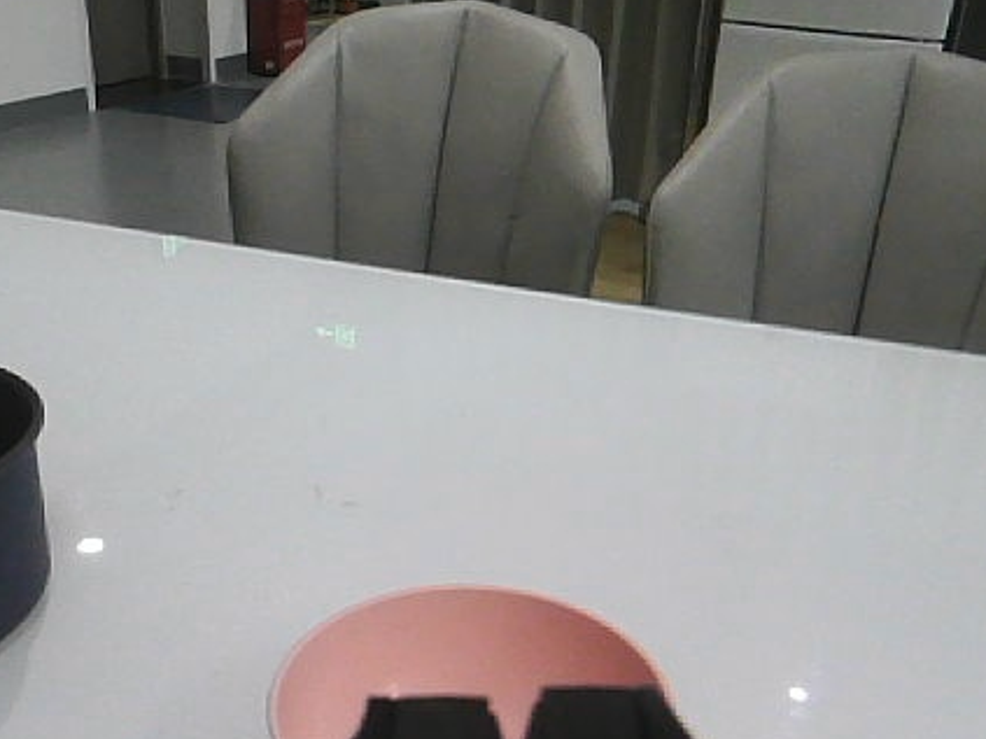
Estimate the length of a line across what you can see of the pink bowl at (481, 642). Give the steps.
True size ≈ 13.1 cm
Opposite edges: (271, 723), (633, 644)
Size in the image = √((633 - 271)² + (723 - 644)²) = 371 px
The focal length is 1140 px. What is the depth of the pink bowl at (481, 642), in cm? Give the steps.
Depth = focal length · true size / size in the image = 1140 · 13.1 / 371 = 40.3 cm
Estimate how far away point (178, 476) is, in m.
0.63
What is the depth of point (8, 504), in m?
0.47
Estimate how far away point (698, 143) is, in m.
1.26
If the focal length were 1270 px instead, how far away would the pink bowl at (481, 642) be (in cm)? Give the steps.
Depth = focal length · true size / size in the image = 1270 · 13.1 / 371 = 44.8 cm
